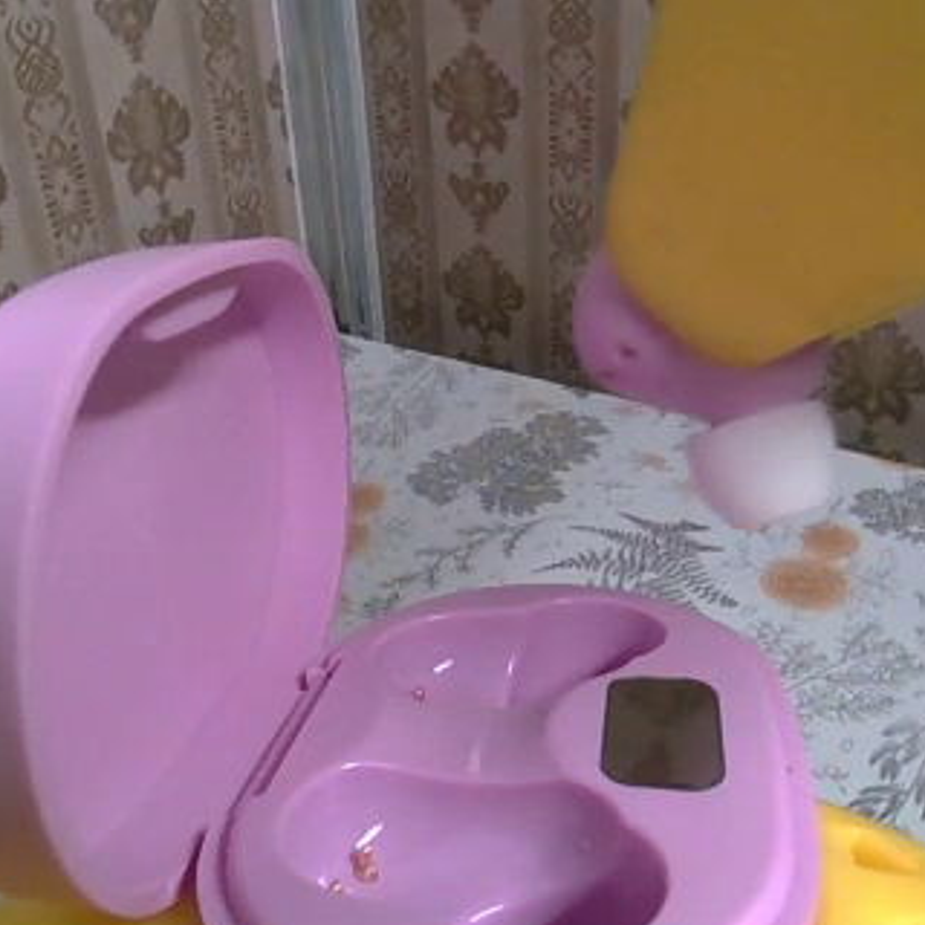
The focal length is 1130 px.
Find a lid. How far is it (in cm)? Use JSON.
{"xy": [117, 547], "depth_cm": 7.9}
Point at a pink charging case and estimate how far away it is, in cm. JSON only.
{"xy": [495, 848], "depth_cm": 7.5}
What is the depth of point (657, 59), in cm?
7.0
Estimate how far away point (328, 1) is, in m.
0.752
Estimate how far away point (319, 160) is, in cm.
80.7
